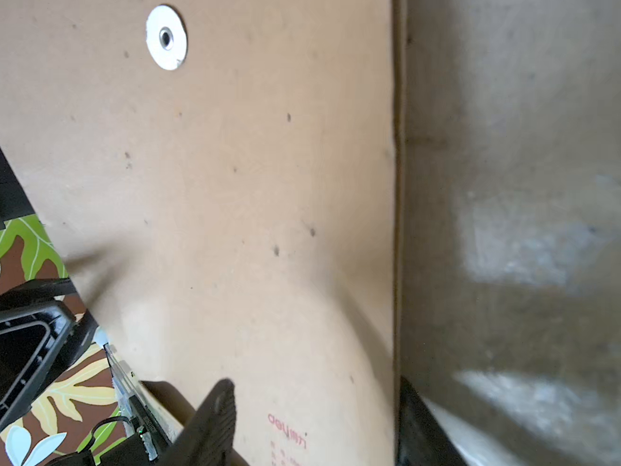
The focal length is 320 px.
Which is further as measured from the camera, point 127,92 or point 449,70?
point 127,92

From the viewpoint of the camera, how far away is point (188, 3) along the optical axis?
0.107 m

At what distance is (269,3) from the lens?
8.4 centimetres

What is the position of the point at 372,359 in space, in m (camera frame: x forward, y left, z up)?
(0.102, -0.019, -0.036)

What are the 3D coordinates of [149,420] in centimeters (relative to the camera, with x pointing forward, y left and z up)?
(47.9, 23.7, -25.5)

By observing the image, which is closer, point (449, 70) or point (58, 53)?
point (449, 70)

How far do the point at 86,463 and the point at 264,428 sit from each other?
410 millimetres

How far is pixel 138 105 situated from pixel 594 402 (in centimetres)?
18.4

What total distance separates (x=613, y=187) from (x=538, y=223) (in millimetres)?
13

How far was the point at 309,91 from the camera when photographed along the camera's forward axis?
8.3 cm

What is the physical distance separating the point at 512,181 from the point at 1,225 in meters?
0.560

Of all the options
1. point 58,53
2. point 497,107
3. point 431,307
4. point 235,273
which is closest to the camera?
point 497,107

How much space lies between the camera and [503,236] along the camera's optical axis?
6.9cm

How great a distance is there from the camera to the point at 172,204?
0.160 metres

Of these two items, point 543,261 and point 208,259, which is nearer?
point 543,261

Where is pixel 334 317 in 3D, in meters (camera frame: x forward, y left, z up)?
(0.108, -0.008, -0.026)

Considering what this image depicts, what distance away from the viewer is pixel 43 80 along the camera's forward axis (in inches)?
7.44

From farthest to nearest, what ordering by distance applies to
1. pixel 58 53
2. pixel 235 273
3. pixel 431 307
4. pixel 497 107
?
pixel 58 53 → pixel 235 273 → pixel 431 307 → pixel 497 107

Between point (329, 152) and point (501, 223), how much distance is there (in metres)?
0.044

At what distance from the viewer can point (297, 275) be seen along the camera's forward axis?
114 mm

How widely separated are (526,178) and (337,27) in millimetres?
50

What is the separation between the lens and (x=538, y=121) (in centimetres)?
5.7

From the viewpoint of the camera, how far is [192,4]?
106mm
